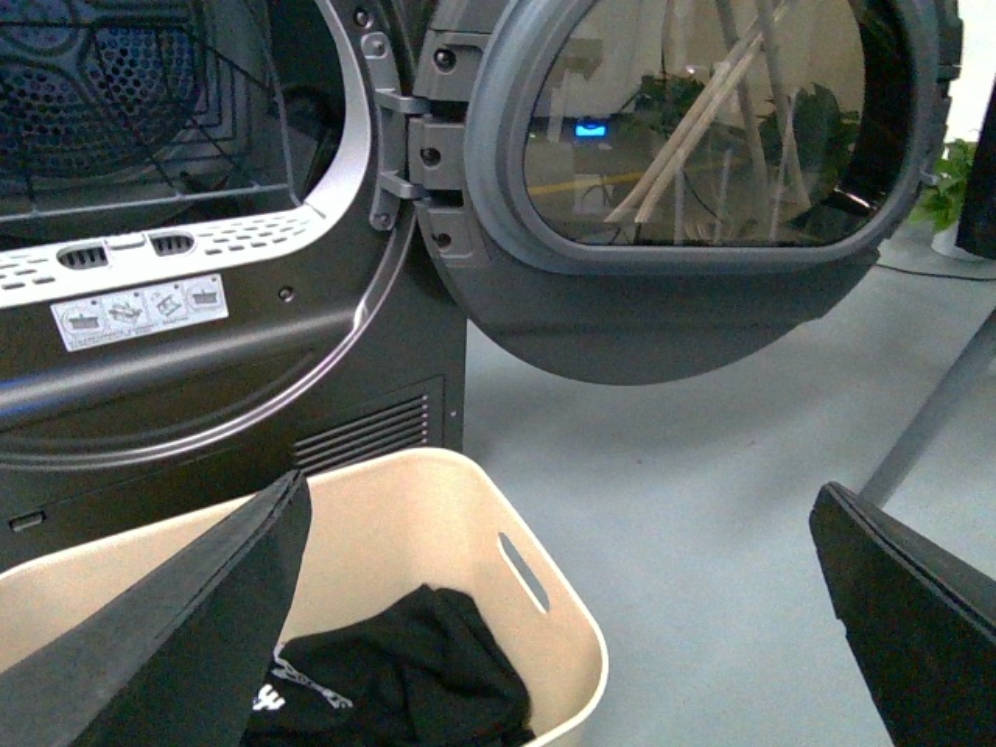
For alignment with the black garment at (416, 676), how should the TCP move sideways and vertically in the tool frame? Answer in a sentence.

The in-plane displacement between the gripper axis and the black garment at (416, 676) amounts to 0.069 m to the left and 0.349 m down.

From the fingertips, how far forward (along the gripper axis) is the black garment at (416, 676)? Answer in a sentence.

Depth-wise, along the approach, the black garment at (416, 676) lies in front of the fingers by 0.211 m.

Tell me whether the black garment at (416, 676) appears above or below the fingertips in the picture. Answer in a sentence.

The black garment at (416, 676) appears below the fingertips in the picture.

